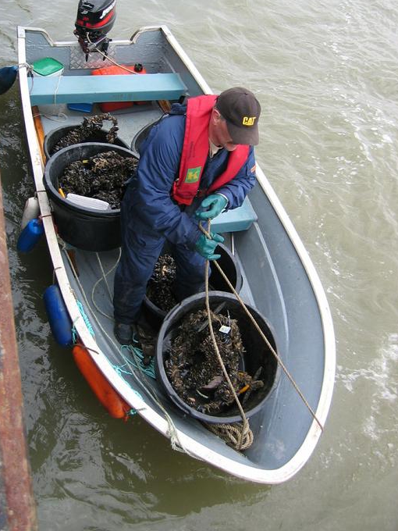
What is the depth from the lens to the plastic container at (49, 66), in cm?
546.5
